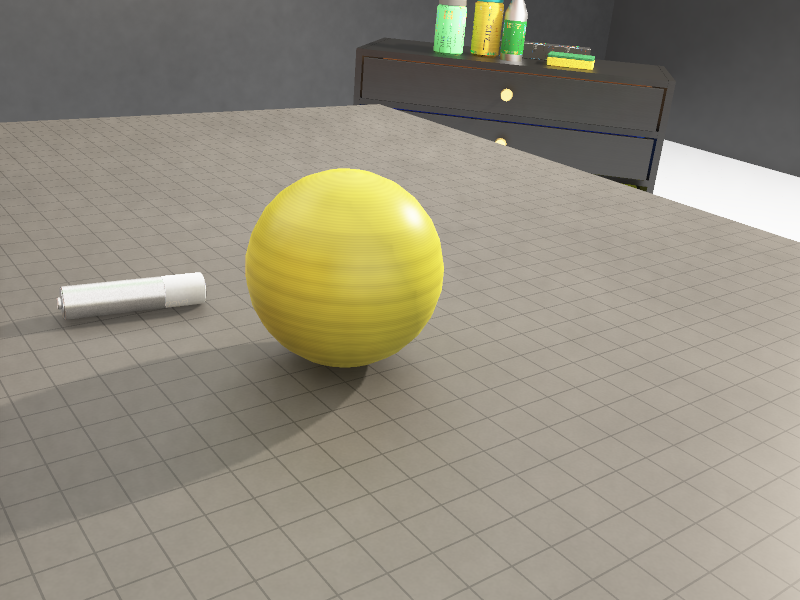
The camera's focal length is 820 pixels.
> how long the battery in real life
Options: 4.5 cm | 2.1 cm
4.5 cm
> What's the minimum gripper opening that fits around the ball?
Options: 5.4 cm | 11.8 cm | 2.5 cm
5.4 cm
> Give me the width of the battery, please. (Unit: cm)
1.0 cm
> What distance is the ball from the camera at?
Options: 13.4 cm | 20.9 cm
20.9 cm
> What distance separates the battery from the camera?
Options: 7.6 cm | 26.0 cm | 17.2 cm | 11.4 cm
26.0 cm
